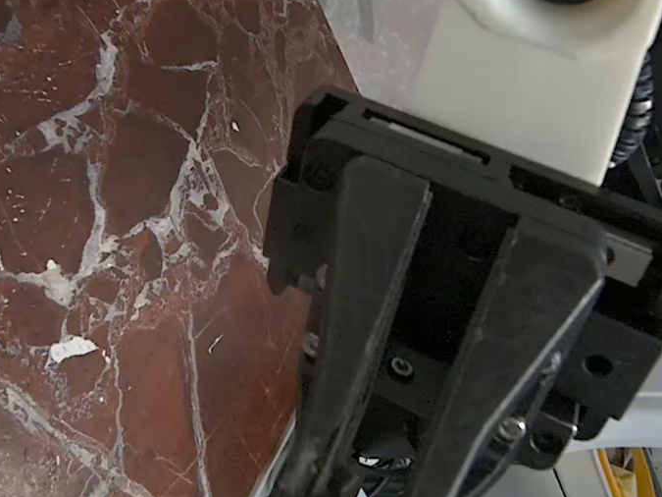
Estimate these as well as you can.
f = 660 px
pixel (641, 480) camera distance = 99.9 centimetres
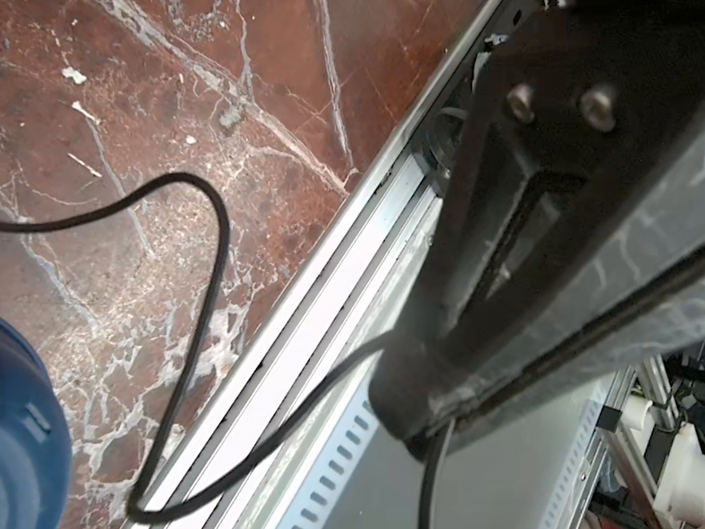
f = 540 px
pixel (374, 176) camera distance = 36.7 centimetres
